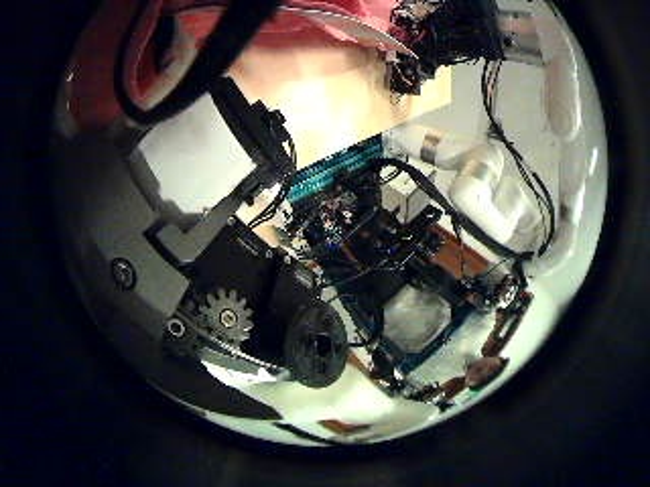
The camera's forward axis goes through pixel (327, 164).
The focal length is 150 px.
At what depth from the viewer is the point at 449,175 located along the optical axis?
1.068 metres

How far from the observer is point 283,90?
22.9cm

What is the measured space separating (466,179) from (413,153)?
0.170m

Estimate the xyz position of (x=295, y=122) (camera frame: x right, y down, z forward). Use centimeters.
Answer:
(-5.6, -7.3, 26.2)

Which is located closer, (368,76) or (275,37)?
(275,37)

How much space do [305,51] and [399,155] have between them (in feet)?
1.356

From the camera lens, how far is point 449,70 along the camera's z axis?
0.441 m

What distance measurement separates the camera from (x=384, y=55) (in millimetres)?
290

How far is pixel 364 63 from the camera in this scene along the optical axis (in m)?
0.277

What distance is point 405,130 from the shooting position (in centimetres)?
40.7

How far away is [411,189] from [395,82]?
1.017 metres

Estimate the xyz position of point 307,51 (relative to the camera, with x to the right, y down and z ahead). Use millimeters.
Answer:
(-33, -188, 219)

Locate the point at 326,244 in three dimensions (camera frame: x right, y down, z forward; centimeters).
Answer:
(-0.6, 33.3, 59.3)

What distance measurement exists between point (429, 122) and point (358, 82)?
1080 mm

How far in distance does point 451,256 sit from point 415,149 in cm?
131.3

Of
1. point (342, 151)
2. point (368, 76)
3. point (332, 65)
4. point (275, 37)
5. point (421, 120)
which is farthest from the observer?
point (421, 120)

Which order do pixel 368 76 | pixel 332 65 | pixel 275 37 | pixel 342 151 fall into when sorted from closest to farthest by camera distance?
pixel 275 37
pixel 332 65
pixel 368 76
pixel 342 151

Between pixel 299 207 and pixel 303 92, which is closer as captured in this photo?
pixel 303 92

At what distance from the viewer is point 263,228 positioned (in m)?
0.217

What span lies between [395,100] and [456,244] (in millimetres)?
1469

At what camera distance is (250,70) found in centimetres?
19.2

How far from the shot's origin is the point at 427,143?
0.350 meters

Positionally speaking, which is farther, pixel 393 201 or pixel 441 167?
pixel 393 201
